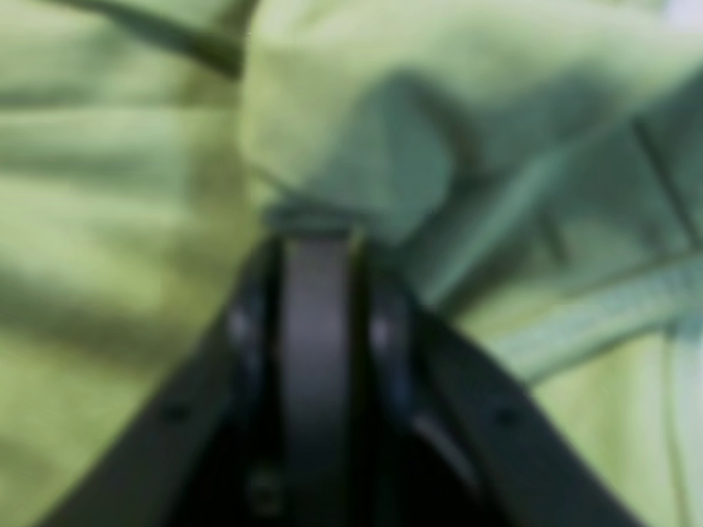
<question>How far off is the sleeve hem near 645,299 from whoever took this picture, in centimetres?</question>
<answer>12.1 cm</answer>
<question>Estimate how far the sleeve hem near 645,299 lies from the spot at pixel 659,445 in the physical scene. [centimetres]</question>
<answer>2.2 cm</answer>
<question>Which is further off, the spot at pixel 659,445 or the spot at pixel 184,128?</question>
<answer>the spot at pixel 184,128</answer>
